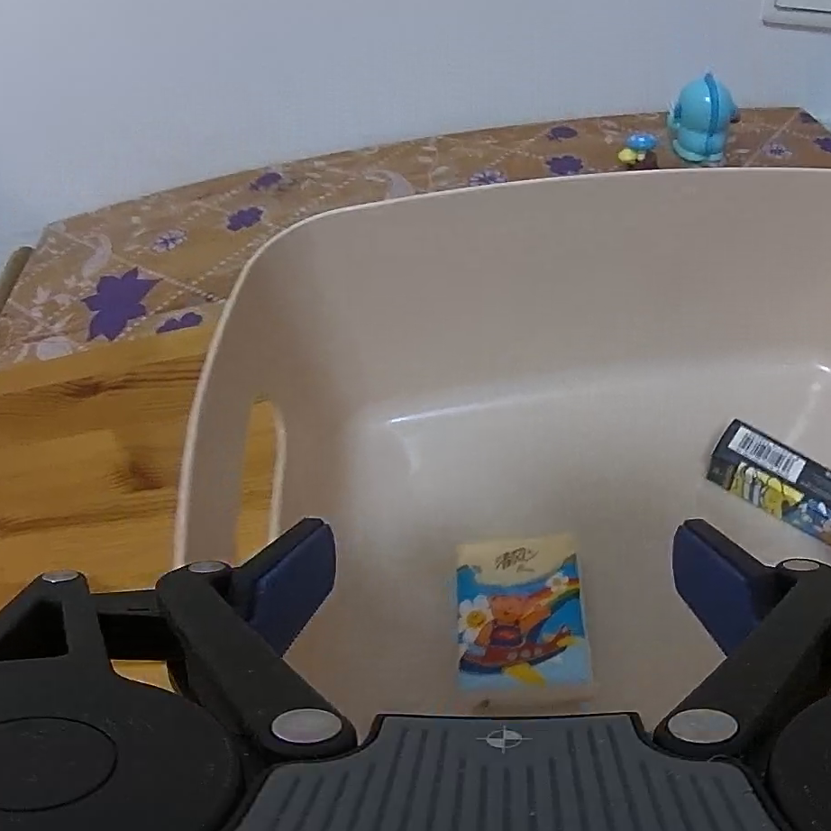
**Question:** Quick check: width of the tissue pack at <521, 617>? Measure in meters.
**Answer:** 0.046

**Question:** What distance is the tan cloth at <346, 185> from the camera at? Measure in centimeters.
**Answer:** 49.7

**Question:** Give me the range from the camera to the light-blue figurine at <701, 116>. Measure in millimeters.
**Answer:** 471

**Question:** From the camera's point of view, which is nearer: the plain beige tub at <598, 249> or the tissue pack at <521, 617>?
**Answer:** tissue pack

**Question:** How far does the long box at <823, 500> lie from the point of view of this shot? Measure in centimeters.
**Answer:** 25.8

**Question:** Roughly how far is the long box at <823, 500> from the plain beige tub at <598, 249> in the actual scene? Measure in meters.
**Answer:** 0.145

